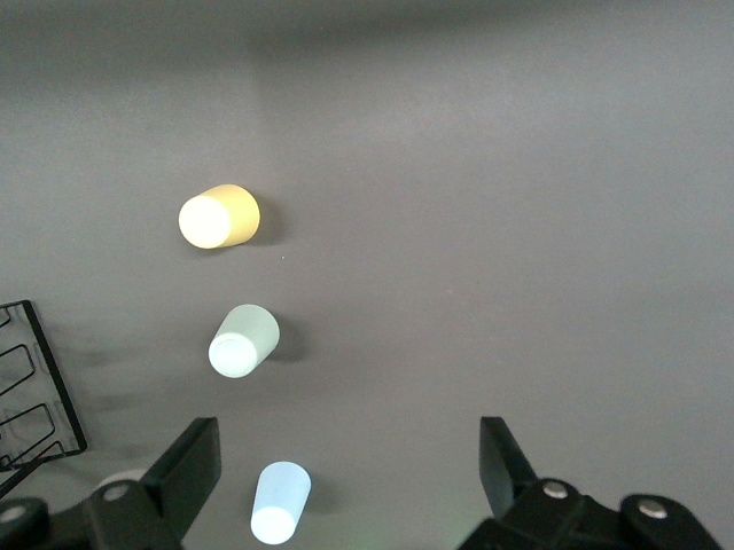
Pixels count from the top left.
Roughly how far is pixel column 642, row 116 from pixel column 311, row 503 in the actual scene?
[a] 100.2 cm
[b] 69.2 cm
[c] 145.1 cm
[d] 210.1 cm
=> [b]
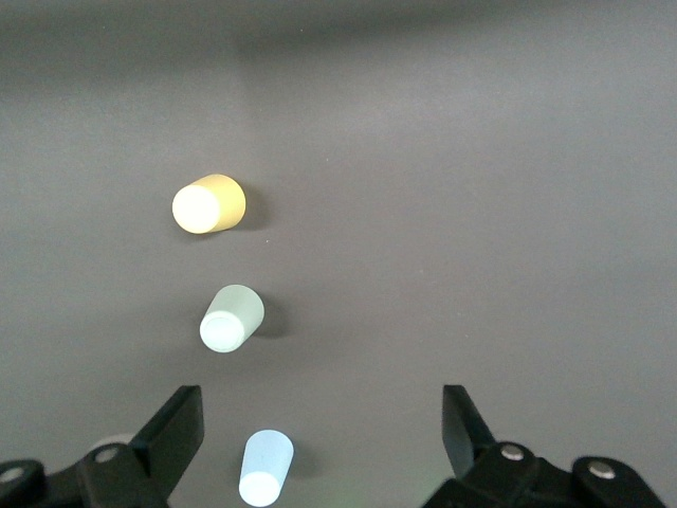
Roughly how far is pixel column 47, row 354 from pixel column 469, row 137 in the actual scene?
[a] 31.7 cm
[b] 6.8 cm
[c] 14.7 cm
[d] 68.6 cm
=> [d]
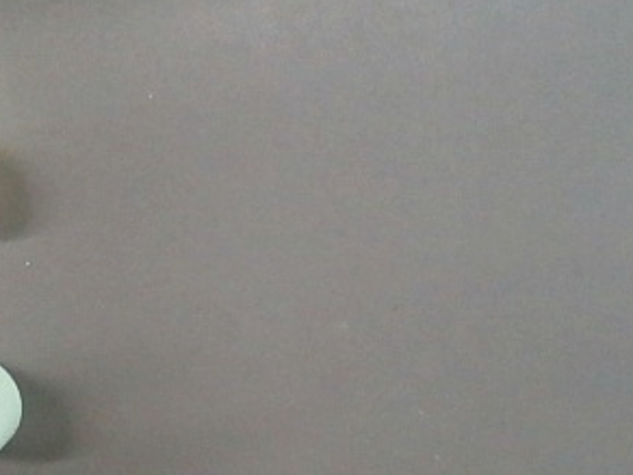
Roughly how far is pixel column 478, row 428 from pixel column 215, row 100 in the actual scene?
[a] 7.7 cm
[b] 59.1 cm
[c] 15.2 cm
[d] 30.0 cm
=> [d]
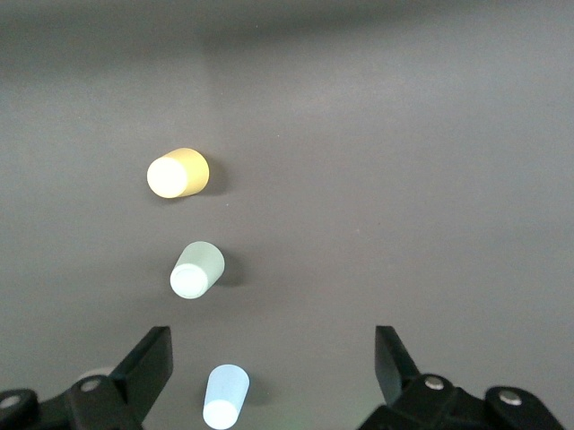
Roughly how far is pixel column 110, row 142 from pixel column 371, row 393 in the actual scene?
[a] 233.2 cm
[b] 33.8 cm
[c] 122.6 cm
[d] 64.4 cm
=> [d]
